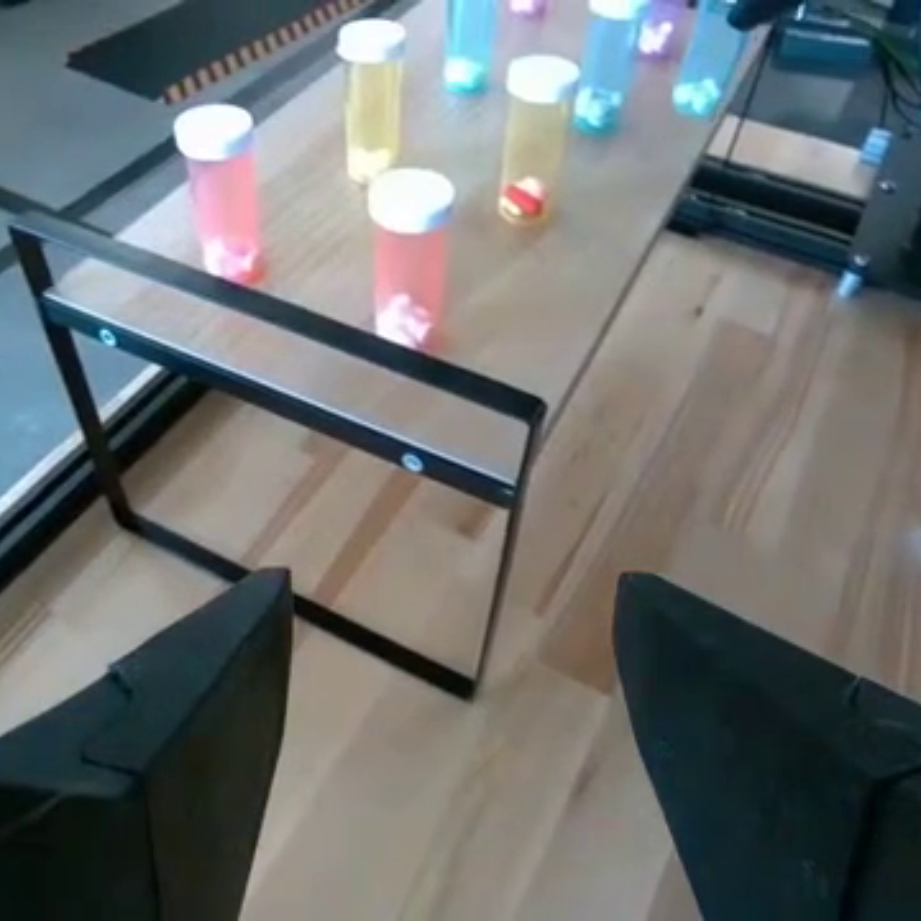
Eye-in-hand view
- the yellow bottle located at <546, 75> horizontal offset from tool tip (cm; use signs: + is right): +4.6
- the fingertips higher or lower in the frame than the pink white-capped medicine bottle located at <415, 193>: lower
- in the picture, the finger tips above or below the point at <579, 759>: above
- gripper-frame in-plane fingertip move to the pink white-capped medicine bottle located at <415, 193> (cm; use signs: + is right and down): (-0.4, -4.8)
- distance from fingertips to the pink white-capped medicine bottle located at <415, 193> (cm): 17.8
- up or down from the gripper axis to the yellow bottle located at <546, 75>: up
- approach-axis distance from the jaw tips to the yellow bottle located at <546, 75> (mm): 245
